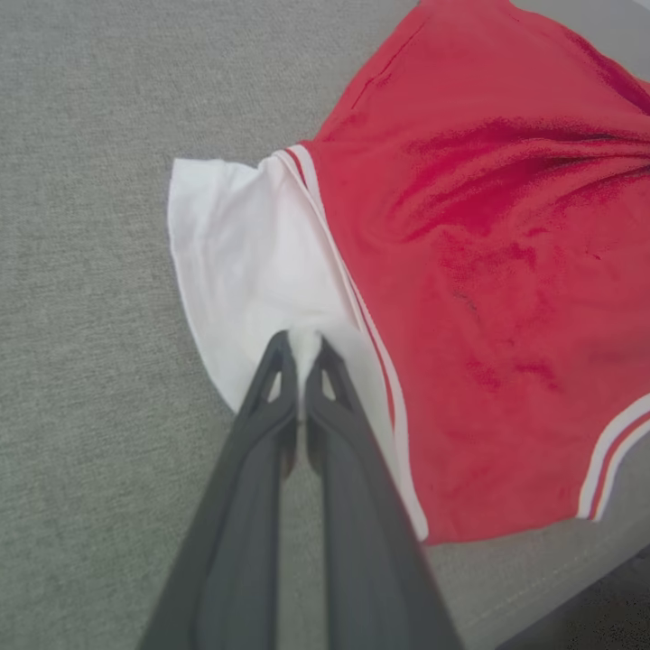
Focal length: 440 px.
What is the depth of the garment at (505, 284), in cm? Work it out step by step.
True size ≈ 23.1 cm
Opposite edges: (350, 84), (630, 446)
Size in pixels = √((630 - 350)² + (446 - 84)²) = 458 px
Distance = focal length · true size / size in pixels = 440 · 23.1 / 458 = 22.2 cm
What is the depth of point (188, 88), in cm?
22.1
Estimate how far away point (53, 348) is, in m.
0.153
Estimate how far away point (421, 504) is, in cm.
16.2
